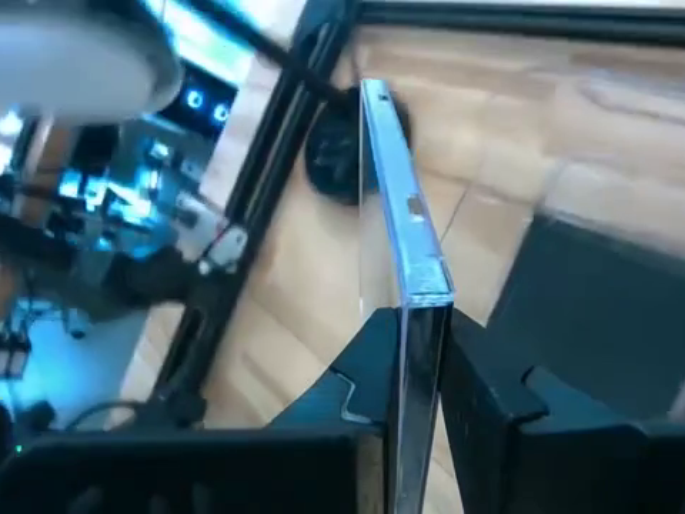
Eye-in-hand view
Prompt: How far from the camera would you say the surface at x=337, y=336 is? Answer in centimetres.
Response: Close to 47.1cm.

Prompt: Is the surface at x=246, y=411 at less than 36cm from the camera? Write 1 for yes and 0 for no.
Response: 0

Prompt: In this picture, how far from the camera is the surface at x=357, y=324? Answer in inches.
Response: 17.9in or so.

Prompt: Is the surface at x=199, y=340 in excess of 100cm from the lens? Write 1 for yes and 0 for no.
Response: 0

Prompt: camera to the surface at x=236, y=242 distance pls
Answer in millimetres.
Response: Estimated at 570mm.

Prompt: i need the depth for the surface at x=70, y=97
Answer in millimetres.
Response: It's 288mm away.

